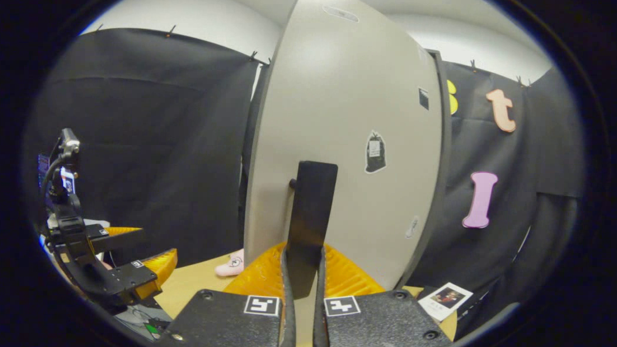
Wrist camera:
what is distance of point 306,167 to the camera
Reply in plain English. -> The range from the camera to point 306,167 is 109 millimetres.
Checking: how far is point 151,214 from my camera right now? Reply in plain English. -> In this image, the depth of point 151,214 is roughly 516 millimetres.
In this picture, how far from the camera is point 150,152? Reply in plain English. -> Point 150,152 is at a depth of 505 millimetres.
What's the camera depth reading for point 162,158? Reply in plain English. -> The range from the camera to point 162,158 is 550 millimetres.
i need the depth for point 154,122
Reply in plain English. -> The distance between the lens and point 154,122 is 500 millimetres.
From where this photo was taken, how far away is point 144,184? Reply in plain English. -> From where the picture was taken, point 144,184 is about 485 millimetres away.
